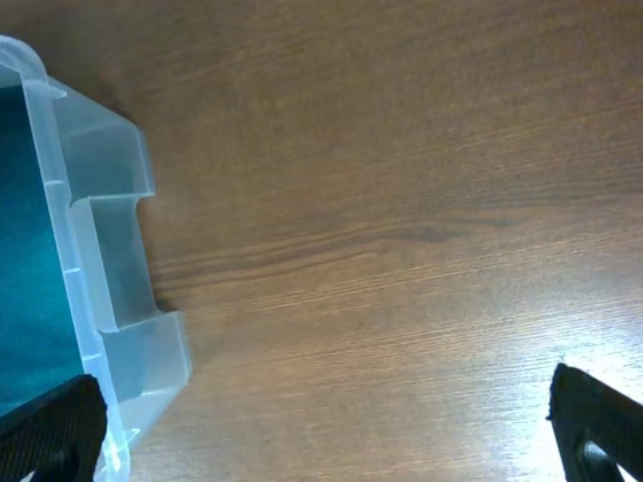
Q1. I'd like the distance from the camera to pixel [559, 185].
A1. 32.9 cm, roughly.

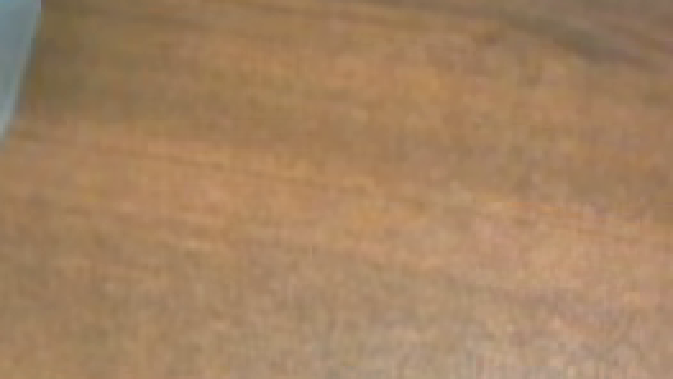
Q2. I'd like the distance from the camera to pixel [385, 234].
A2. 33.2 cm, roughly.

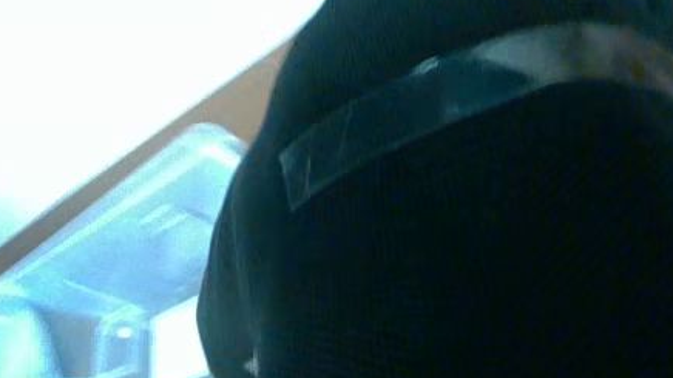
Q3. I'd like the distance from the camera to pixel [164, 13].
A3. 55.1 cm, roughly.

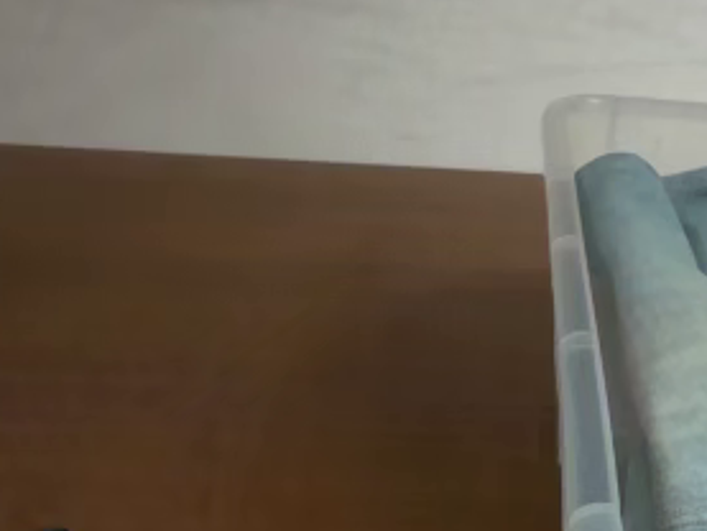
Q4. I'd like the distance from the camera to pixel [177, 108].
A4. 64.4 cm, roughly.

